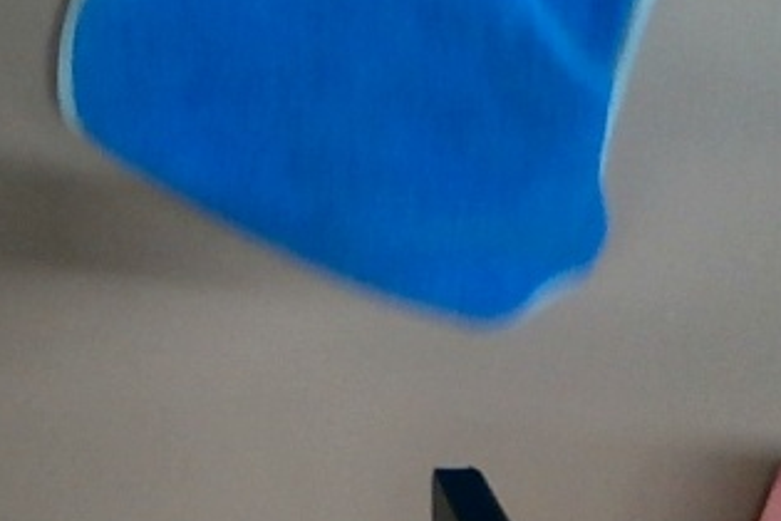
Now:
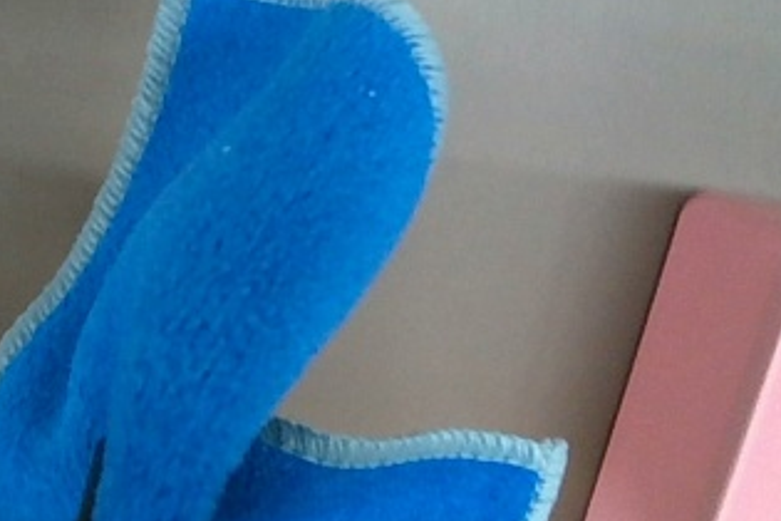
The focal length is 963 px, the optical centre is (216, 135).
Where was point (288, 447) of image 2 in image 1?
moved
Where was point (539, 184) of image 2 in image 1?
[595, 453]
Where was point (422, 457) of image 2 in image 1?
moved
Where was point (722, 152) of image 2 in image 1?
out of view
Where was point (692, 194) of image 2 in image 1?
out of view
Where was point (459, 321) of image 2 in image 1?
out of view
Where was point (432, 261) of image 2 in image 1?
out of view
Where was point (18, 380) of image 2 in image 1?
moved
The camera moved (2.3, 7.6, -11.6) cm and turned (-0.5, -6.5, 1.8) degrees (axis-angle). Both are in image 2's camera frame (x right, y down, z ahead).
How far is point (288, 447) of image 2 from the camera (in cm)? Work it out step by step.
Match in image 1: it moved, so can't triangulate
Estimated depth ≈ 15.3 cm
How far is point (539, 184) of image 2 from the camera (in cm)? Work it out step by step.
Match in image 1: (595, 453)
Lens distortion: small
Without the rotation = (595, 453) rotated by (0.5, 6.5, -1.8) degrees = (737, 446)
Shift in y = 446 − 184 = 262 px
Pixels from centre = 446 − 135 = 311 px
Depth = (focal length × move down − pixels from centre × move ahead) ÷ shift = (963 × 7.6 − 311 × (-11.6)) ÷ 262 = (7318.8 − (-3607.6)) ÷ 262 = 10926.4 ÷ 262 = 41.7 cm
